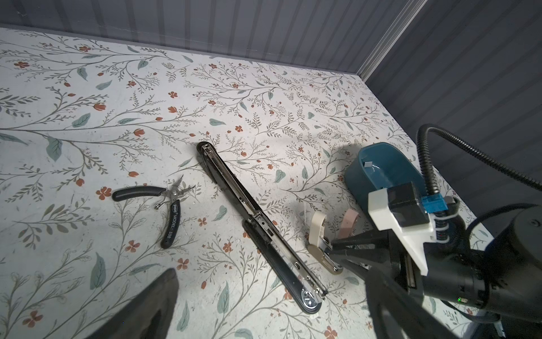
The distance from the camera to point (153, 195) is 10.4 inches.
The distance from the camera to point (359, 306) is 11.5 inches.
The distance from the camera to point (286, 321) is 9.7 inches.
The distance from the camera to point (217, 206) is 11.6 inches.
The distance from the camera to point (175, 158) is 12.2 inches.
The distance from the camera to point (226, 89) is 17.5 inches.
